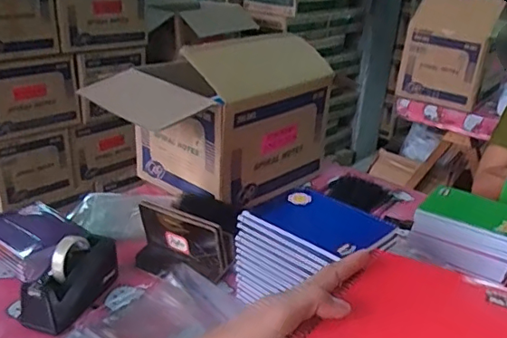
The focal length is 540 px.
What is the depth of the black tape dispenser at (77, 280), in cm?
98.7
